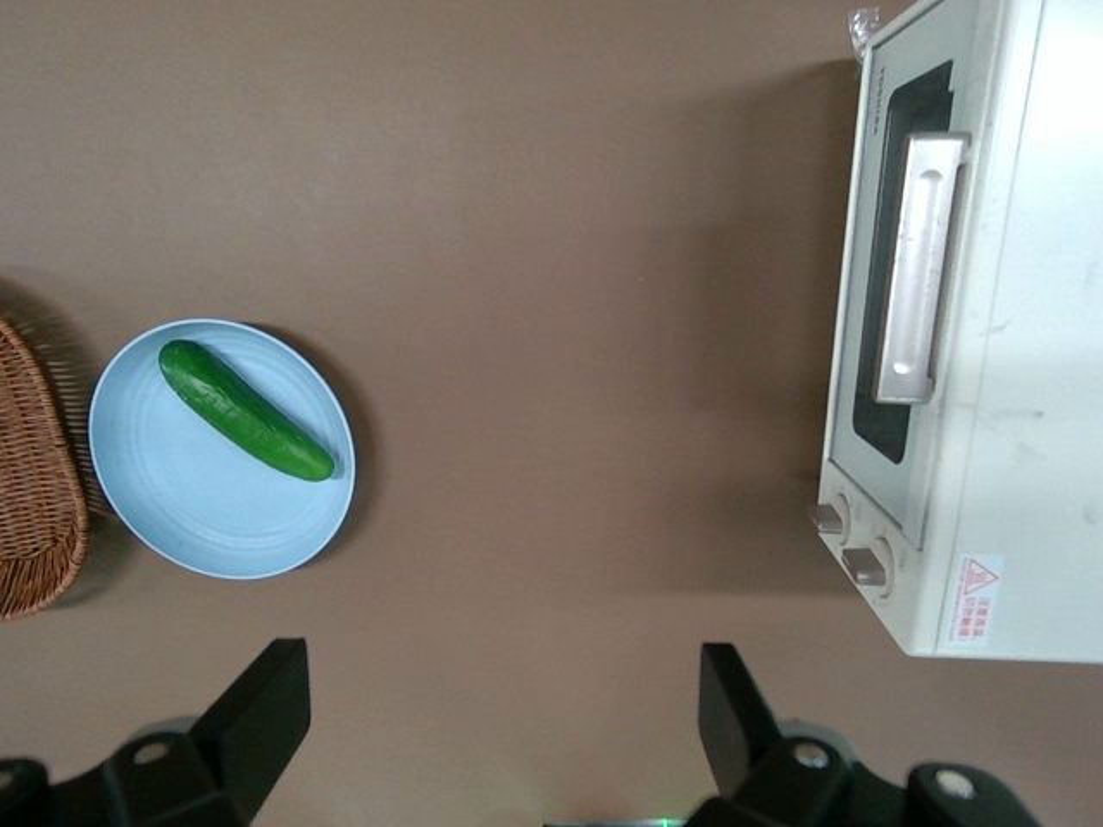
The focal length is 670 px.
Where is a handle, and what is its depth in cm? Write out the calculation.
Position in the image: (933, 154)
Edges: (900, 401), (938, 133)
Size in the image = sqrt((938 - 900)**2 + (401 - 133)**2) = 271 px
Real size ~ 13.1 cm
Depth = focal length * real size / size in the image = 670 * 13.1 / 271 = 32.4 cm
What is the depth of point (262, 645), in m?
0.615
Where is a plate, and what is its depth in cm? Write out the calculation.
Position in the image: (204, 503)
Edges: (92, 448), (352, 448)
Size in the image = 352 - 92 = 260 px
Real size ~ 21.4 cm
Depth = focal length * real size / size in the image = 670 * 21.4 / 260 = 55.1 cm
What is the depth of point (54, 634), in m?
0.620
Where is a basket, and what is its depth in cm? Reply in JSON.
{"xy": [43, 509], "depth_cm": 57.2}
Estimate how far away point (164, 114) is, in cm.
49.9
